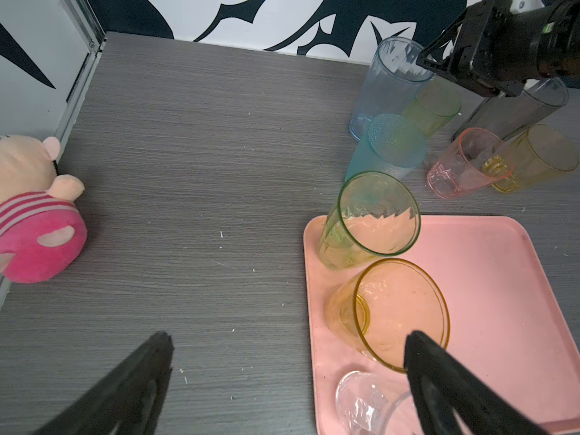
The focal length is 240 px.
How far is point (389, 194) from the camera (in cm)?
26.3
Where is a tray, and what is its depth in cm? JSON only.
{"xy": [510, 339], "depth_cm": 34.4}
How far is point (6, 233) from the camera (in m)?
0.25
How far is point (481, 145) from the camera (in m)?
0.39
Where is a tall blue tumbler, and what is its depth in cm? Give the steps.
Location: (394, 80)
Endpoints: (364, 82), (411, 101)
Size in the image = √((411 − 364)² + (101 − 82)²) = 51 px
Real size ≈ 7.3 cm
Depth = focal length × real size ÷ size in the image = 240 × 7.3 ÷ 51 = 34.4 cm
